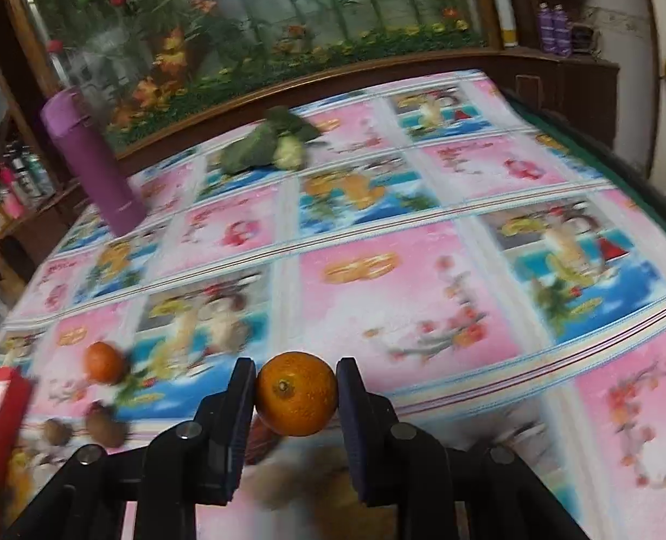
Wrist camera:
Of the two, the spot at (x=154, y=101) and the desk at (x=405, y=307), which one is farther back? spot at (x=154, y=101)
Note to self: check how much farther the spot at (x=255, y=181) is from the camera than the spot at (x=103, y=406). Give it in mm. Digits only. 217
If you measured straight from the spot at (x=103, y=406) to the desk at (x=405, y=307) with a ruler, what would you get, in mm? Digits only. 225
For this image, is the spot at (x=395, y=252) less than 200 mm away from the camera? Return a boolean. False
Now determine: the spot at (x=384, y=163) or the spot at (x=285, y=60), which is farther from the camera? spot at (x=285, y=60)
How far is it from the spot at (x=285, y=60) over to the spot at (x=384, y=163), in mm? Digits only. 1031
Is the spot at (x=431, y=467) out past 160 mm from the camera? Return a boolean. False
